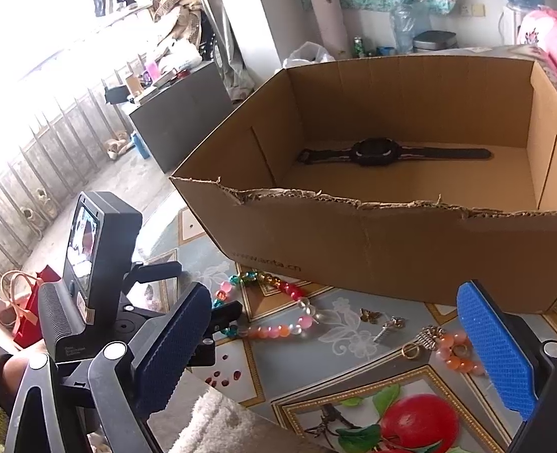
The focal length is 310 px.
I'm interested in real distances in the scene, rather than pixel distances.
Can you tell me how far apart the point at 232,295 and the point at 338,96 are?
0.26m

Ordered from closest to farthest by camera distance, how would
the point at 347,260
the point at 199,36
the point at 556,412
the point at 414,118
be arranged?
the point at 556,412 < the point at 347,260 < the point at 414,118 < the point at 199,36

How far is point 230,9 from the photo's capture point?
1.61 meters

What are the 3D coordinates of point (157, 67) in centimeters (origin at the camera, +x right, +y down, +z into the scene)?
(-76.0, -89.9, 156.4)

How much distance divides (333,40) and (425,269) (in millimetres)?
2121

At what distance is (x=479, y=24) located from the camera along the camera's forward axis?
1419mm

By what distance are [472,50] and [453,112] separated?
39.4 cm

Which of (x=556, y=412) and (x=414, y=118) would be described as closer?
(x=556, y=412)

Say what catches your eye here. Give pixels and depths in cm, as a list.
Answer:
- black wristwatch [373, 153]: 33.3 cm
- open cardboard box [393, 243]: 16.8 cm

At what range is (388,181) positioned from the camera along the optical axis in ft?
1.03

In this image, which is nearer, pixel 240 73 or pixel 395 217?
pixel 395 217

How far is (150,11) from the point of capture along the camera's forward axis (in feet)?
7.07

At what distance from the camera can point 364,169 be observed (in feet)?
1.12

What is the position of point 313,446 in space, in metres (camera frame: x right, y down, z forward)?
(0.016, 0.160, 0.182)

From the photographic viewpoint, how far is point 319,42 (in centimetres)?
191.2

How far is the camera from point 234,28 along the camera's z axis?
5.618ft

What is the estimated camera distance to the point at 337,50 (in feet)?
6.15

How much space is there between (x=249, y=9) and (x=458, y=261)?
1.97m
